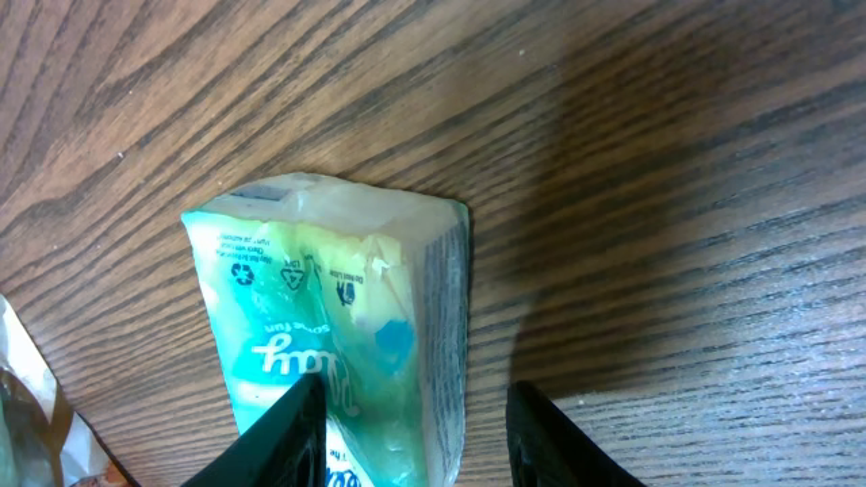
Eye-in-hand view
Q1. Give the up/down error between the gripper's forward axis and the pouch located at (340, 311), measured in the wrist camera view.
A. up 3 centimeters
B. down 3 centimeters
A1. A

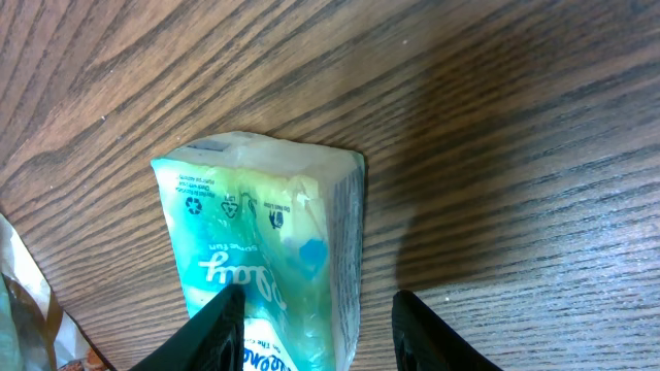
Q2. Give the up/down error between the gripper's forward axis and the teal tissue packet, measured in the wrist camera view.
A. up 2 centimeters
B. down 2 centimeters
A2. A

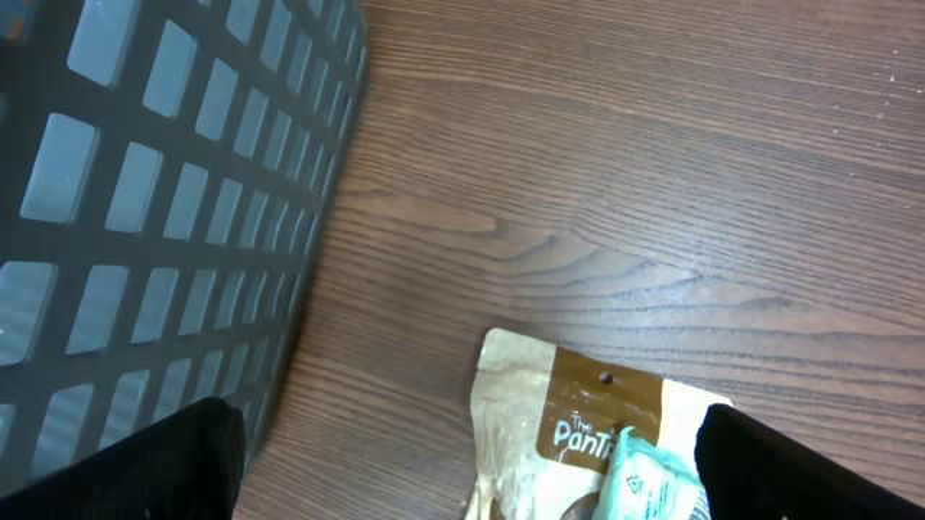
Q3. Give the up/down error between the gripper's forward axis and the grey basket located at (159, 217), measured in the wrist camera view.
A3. Up 2 centimeters.

